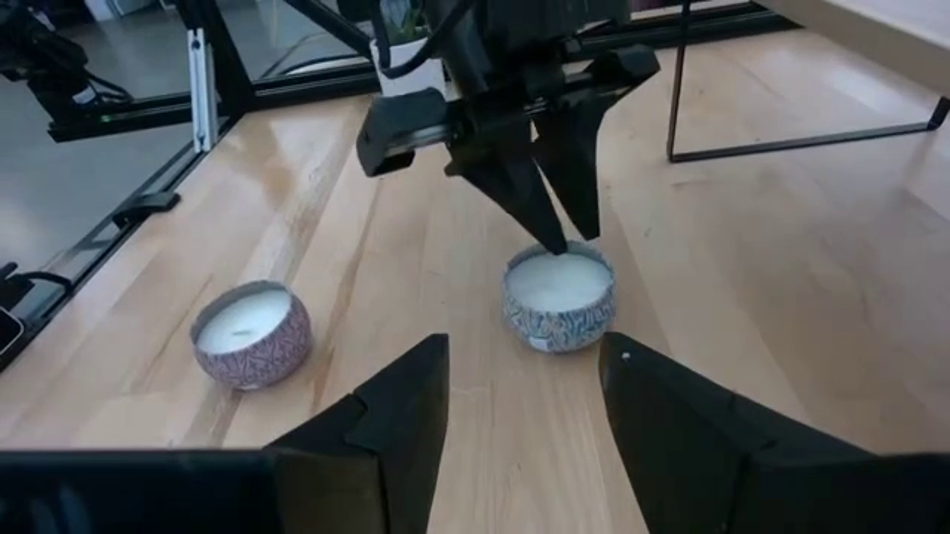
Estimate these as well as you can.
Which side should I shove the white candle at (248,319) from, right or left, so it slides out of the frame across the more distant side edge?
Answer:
Left
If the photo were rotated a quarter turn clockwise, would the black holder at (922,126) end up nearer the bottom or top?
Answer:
Bottom
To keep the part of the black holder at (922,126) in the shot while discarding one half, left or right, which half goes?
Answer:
Left
